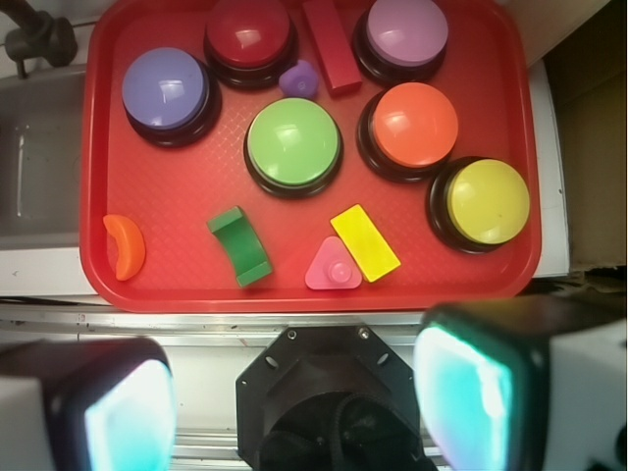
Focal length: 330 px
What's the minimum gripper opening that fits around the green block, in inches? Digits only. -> 1.1
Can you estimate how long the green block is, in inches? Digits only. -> 2.3
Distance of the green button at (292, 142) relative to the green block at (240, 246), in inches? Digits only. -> 3.6
